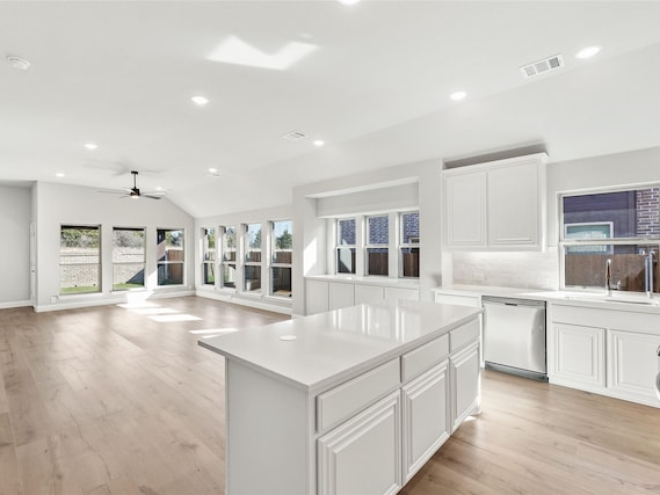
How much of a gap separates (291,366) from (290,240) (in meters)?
6.49

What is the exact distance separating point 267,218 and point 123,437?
5.92 metres

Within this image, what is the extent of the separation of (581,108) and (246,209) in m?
6.83

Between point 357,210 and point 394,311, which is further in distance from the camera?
point 357,210

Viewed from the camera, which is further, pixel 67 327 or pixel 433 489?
pixel 67 327

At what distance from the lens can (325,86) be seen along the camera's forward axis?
3.11m

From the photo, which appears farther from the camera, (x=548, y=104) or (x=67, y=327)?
(x=67, y=327)

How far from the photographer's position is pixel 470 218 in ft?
14.2

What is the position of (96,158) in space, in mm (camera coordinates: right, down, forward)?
(-3896, -1490, 5516)

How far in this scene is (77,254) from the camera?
8148mm

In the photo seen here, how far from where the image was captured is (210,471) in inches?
84.5

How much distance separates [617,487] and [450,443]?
921mm

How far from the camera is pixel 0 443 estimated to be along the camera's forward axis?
2.38 m

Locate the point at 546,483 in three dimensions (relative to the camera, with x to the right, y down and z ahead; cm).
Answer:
(129, 141, 210)

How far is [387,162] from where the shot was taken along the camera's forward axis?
507 centimetres

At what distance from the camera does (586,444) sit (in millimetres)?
2540

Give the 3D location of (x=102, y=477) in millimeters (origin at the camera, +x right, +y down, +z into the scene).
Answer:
(-1412, 1424, 2052)

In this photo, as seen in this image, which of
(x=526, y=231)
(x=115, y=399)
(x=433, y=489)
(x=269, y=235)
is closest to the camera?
(x=433, y=489)

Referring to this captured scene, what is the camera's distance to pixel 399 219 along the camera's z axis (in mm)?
5863

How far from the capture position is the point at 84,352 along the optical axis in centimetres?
448

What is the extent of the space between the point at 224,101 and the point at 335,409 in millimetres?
3133

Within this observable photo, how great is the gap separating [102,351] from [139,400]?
196cm

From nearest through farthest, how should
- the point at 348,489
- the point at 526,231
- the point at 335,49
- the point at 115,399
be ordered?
the point at 348,489 < the point at 335,49 < the point at 115,399 < the point at 526,231
